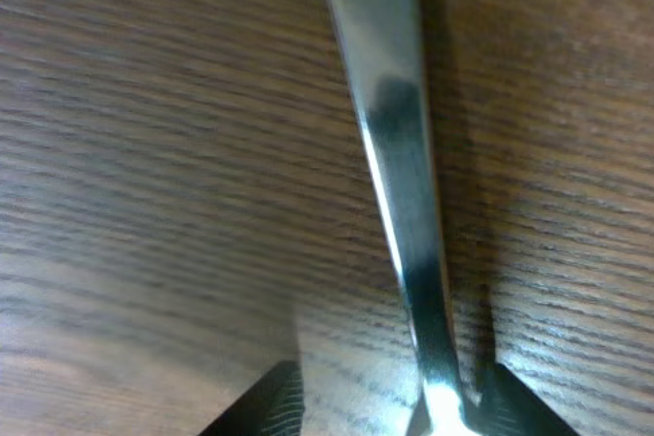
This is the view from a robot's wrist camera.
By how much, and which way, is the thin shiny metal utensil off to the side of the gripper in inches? Left by 0.1 inches.
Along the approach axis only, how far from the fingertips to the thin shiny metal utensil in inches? Roughly 0.6 inches.
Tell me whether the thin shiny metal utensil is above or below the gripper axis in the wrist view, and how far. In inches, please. Up by 2.9 inches.
